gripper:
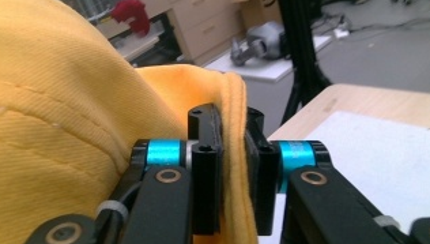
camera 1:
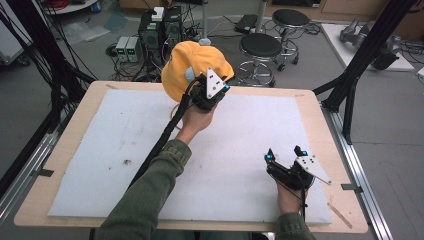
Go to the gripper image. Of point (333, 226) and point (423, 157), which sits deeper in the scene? point (423, 157)
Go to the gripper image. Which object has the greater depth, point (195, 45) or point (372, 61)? point (195, 45)
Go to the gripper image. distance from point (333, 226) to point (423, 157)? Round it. 0.4 meters
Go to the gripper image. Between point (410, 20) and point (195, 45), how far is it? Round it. 1.7 meters
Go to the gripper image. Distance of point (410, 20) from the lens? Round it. 2.2 meters
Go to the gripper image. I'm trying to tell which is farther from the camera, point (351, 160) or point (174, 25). point (174, 25)
